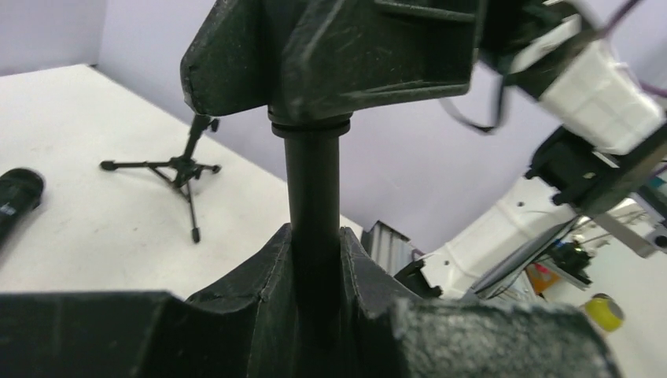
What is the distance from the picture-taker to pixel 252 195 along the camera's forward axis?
2.201 feet

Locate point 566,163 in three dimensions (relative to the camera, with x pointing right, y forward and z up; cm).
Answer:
(27.6, 39.6, 3.5)

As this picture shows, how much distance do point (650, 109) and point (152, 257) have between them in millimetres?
589

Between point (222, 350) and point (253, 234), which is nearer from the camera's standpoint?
point (222, 350)

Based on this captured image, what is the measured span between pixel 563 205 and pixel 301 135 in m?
0.41

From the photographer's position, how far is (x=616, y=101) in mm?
297

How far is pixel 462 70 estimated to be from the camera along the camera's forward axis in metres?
0.12

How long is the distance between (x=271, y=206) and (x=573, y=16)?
1.819 feet

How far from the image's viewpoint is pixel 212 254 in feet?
1.70

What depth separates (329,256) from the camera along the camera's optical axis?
0.342 ft

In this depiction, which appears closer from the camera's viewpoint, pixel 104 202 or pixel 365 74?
pixel 365 74

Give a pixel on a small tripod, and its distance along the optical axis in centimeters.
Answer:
[182,168], 53.6 centimeters

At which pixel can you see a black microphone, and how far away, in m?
[16,201], 0.384 m

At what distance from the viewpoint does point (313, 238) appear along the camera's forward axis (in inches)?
4.44

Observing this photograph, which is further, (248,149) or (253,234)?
(248,149)

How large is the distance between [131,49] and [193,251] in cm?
52.3

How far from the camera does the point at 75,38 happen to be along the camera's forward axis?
677mm

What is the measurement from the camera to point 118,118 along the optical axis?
644 mm

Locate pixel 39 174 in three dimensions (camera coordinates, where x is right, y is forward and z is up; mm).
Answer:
(-370, 427, 24)
